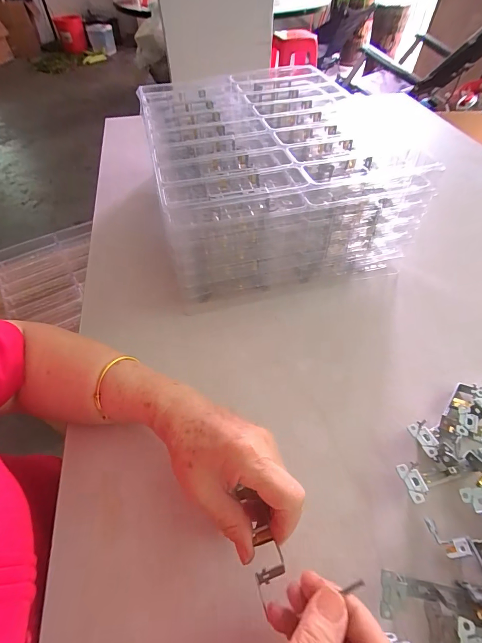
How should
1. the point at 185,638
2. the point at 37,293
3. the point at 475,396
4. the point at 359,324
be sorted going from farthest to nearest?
the point at 37,293
the point at 359,324
the point at 475,396
the point at 185,638

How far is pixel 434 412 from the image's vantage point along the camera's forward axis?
0.358 m

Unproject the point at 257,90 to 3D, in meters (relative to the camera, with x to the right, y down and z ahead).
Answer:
(0.029, -0.419, 0.579)

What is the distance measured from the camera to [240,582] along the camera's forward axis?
0.868ft

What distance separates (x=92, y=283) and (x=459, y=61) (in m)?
2.694

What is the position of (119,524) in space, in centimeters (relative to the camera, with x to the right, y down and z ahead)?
(-11.2, 18.7, 29.3)

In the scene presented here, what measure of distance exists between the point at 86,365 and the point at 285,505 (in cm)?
22.4

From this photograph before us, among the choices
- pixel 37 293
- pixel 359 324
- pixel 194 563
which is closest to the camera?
pixel 194 563

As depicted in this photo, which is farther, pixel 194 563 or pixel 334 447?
pixel 334 447

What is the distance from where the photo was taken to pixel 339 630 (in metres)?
0.191

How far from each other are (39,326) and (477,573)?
477 mm

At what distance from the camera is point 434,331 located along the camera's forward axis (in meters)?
0.434

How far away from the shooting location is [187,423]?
10.37 inches

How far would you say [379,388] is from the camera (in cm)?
38.8

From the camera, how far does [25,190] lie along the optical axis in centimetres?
212.6

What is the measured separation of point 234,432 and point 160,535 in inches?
5.27

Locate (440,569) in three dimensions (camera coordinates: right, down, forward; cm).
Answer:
(17.0, 21.1, 27.0)

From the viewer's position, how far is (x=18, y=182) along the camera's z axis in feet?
7.184

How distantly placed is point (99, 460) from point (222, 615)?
0.175 meters

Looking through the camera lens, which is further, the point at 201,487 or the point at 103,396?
the point at 103,396

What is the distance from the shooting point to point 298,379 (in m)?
0.388

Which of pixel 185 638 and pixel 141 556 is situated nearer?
pixel 185 638

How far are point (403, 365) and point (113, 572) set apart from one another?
0.378 m
